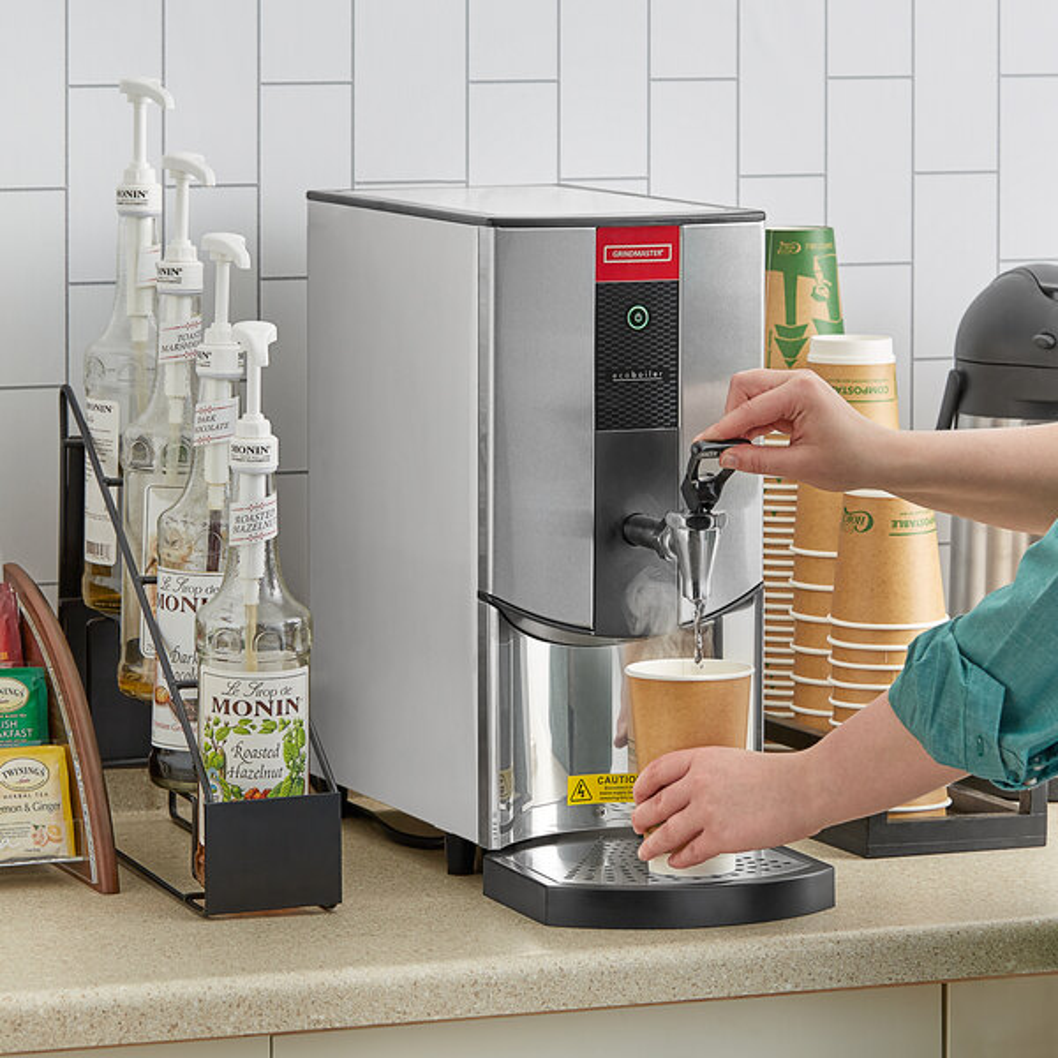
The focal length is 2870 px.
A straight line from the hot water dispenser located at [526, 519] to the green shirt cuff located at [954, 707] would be 40 cm long.
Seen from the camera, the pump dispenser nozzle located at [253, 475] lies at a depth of 198 cm.
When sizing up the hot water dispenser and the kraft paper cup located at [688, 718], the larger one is the hot water dispenser.
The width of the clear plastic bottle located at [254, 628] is 8 cm.
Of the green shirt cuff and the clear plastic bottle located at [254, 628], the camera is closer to the green shirt cuff.
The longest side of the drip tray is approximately 24 cm.
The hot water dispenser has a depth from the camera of 202 cm.
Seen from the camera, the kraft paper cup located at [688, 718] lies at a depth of 190 cm.
